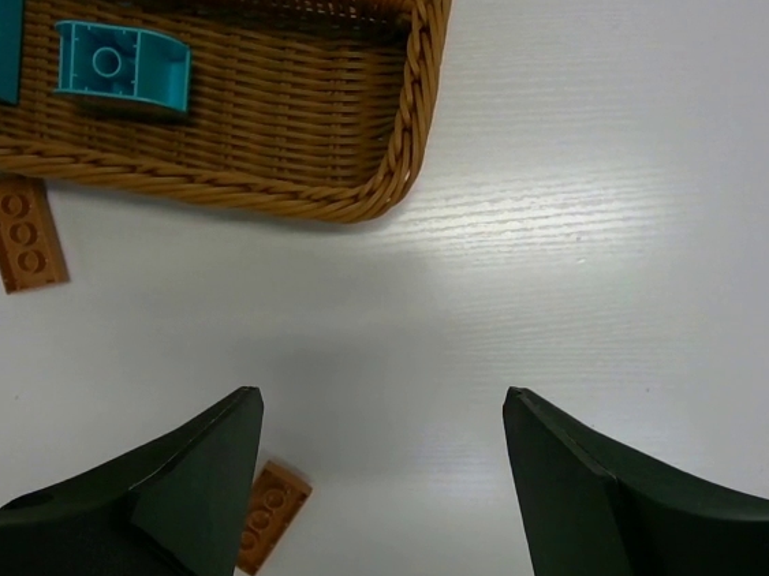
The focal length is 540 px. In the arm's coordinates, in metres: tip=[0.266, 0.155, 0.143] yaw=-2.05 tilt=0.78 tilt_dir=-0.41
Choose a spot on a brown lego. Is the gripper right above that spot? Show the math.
Brown lego: at (21, 228)
Where the gripper would land: (402, 336)
Gap right in the picture ~ -0.215 m
Gap up in the picture ~ 0.063 m
Picture right, in the arm's axes = (cos(yaw), sin(yaw)) = (cos(-2.05), sin(-2.05)) = (-0.461, -0.887)
Picture up, in the arm's axes = (-sin(yaw), cos(yaw)) = (0.887, -0.461)
Move = gap right * picture right + gap up * picture up = -0.215 * (-0.461, -0.887) + 0.063 * (0.887, -0.461) = (0.155, 0.162) m
Target = tip + move = (0.266, 0.155) + (0.155, 0.162) = (0.421, 0.317) m
Distance to move = sqrt(0.155**2 + 0.162**2) = 0.224 m
Lined up (within 0.02 m)? 0.224 >= 0.02, so no
